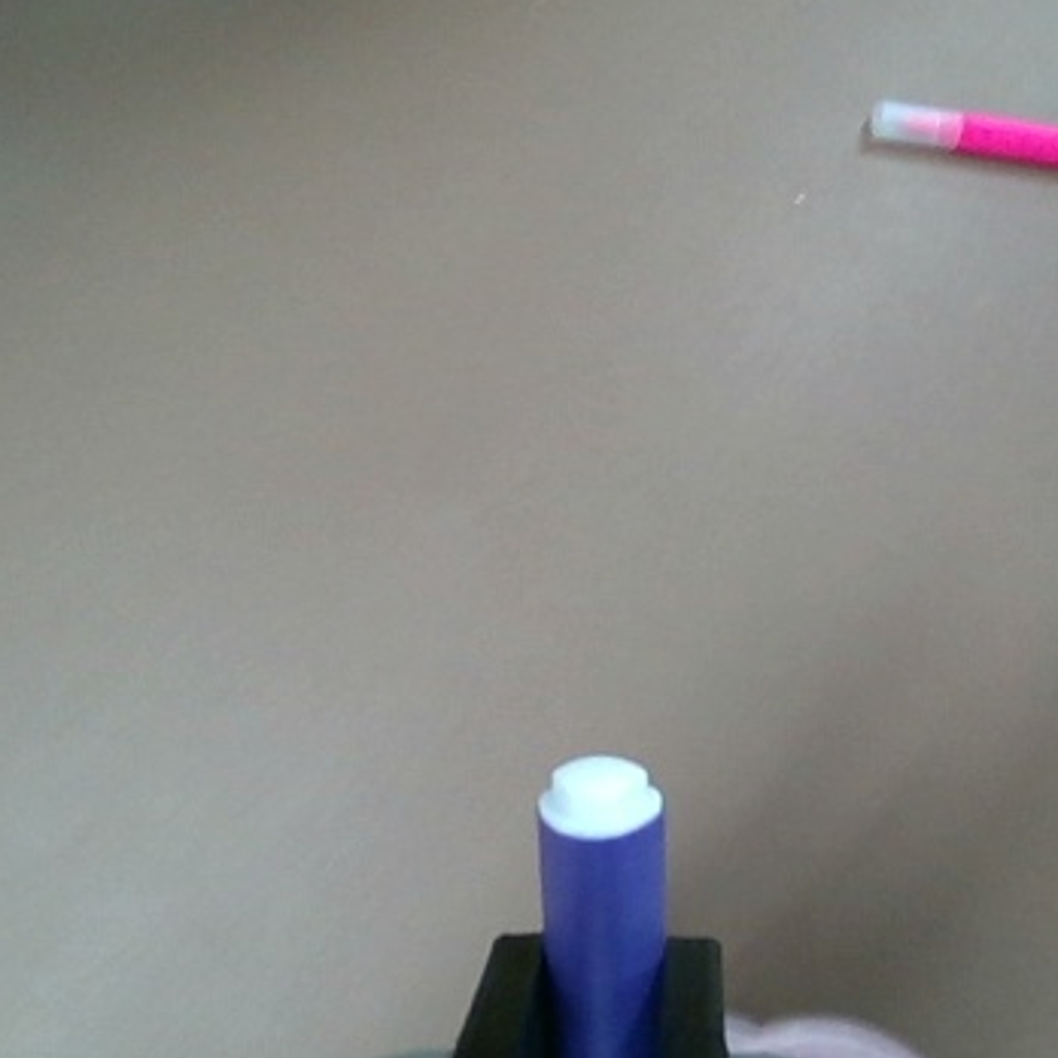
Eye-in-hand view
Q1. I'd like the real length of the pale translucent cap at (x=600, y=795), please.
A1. About 1.4 centimetres.

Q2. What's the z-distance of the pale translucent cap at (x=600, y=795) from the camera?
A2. About 14.3 centimetres.

